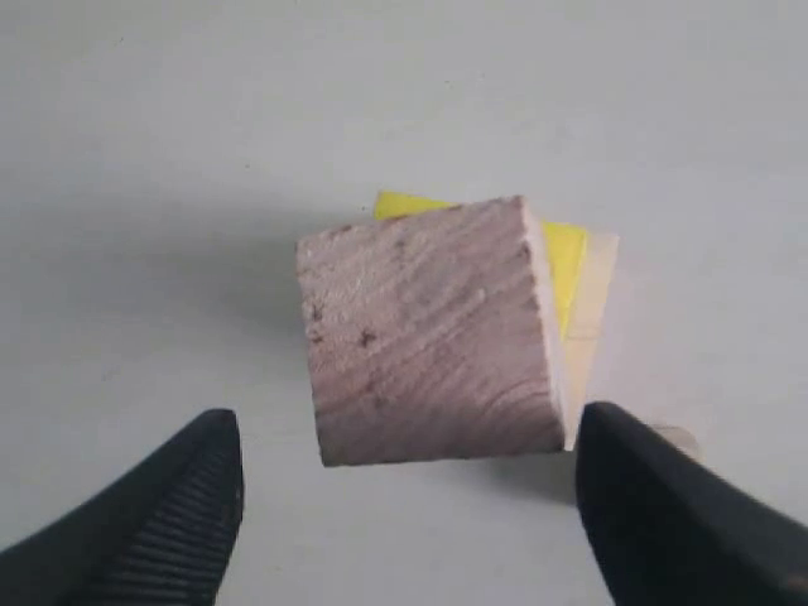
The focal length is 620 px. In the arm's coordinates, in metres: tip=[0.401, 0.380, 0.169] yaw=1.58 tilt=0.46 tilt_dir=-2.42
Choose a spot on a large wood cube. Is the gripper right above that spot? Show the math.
Large wood cube: at (436, 359)
Where the gripper would land: (410, 453)
Error right in the picture: about 0.004 m
Error up in the picture: about 0.019 m
Picture right, in the arm's axes = (cos(yaw), sin(yaw)) = (cos(1.58), sin(1.58)) = (-0.009, 1.000)
Picture up, in the arm's axes = (-sin(yaw), cos(yaw)) = (-1.000, -0.009)
Move = error right * picture right + error up * picture up = 0.004 * (-0.009, 1.000) + 0.019 * (-1.000, -0.009) = (-0.019, 0.004) m
Target = tip + move = (0.401, 0.380) + (-0.019, 0.004) = (0.382, 0.384) m
Length of the move = sqrt((-0.019)^2 + 0.004^2) = 0.019 m
Lined up (within 0.02 m)? 0.019 < 0.02, so yes
